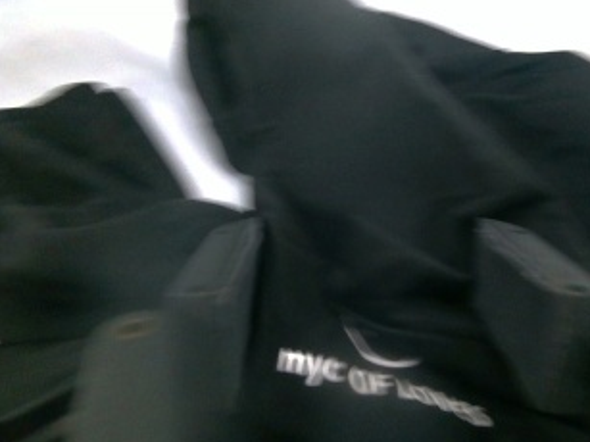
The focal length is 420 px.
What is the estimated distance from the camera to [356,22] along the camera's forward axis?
18.5 centimetres

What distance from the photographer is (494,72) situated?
0.197 meters

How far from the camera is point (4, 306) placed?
0.154 m

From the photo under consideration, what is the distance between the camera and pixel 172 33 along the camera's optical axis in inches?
9.58

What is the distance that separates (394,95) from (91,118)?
14.6 cm

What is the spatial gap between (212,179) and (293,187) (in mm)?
42

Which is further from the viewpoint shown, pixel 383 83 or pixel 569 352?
pixel 383 83

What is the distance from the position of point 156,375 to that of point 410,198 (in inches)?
4.65

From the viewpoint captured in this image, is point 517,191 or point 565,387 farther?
point 517,191

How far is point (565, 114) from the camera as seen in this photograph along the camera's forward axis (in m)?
0.178

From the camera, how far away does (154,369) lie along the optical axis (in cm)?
5.9

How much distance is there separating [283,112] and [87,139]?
99mm

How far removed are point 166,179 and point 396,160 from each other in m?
0.102

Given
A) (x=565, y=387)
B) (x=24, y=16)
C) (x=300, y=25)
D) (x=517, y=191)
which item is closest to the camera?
(x=565, y=387)

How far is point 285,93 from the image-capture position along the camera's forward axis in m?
0.181

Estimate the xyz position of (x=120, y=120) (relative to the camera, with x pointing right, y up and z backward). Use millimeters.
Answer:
(-84, 49, -209)

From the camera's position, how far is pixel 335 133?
0.171 m

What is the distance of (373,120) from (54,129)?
0.153m

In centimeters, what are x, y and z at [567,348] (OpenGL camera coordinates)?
(4.6, -2.2, -6.6)

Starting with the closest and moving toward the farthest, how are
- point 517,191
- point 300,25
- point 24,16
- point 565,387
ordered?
point 565,387, point 517,191, point 300,25, point 24,16

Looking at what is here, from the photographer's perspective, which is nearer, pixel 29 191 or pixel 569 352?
pixel 569 352

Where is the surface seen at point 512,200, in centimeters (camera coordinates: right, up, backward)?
(7.8, 0.7, -14.4)

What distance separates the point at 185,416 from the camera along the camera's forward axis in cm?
5.3
